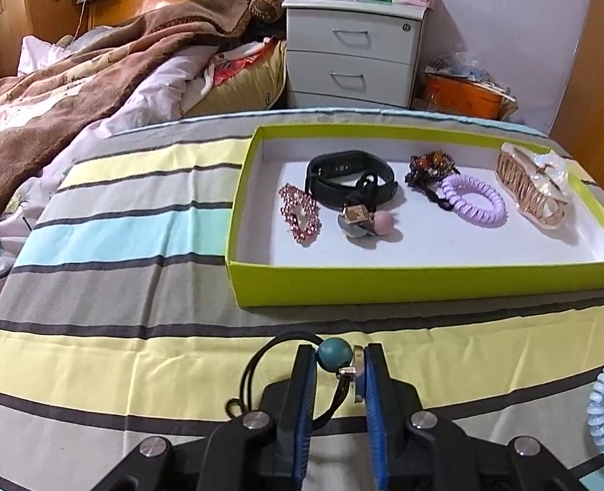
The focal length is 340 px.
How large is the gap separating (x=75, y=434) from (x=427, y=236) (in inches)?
9.43

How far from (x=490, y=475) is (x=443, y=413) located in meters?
0.085

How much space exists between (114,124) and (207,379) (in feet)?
1.709

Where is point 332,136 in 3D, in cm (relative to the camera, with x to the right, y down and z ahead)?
(2.3, -8.8, 26.5)

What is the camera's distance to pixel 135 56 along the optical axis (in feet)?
2.348

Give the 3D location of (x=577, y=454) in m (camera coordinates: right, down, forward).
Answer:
(0.138, 0.106, 0.104)

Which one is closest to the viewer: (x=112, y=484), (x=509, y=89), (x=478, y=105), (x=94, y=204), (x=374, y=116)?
(x=112, y=484)

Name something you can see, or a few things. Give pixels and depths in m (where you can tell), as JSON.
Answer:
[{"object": "lime-green tray", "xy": [426, 280], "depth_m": 0.160}, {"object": "purple coil tie", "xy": [473, 200]}, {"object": "teal bead", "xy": [333, 354], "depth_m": 0.114}, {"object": "black band", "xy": [350, 174]}, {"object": "pink clip", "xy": [300, 213], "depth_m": 0.223}, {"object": "white nightstand", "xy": [354, 53], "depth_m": 0.857}]

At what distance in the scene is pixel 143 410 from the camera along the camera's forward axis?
13.6 cm

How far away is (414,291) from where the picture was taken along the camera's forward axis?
16.8 centimetres

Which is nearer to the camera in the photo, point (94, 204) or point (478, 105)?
point (94, 204)

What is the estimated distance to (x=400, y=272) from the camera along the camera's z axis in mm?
154

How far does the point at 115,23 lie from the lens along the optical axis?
1407mm

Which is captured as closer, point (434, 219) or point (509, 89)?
point (434, 219)

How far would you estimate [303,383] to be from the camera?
0.307 feet

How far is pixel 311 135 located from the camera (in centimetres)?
26.4

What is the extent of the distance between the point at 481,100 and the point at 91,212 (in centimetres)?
120.1

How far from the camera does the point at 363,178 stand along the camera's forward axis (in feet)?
0.684
